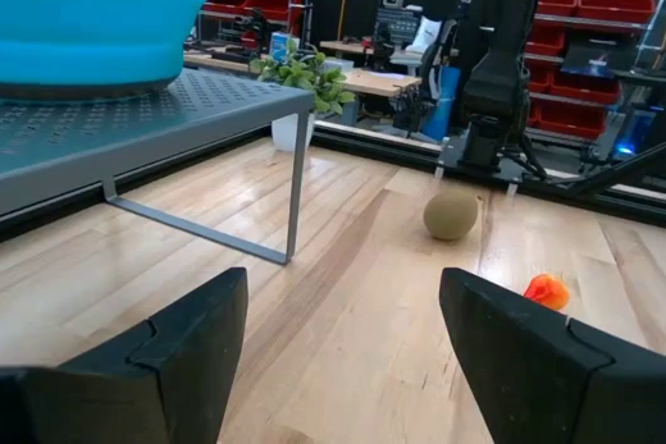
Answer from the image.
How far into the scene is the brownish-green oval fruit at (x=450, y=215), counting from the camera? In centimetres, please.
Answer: 44cm
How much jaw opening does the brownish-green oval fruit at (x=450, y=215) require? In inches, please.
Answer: 2in
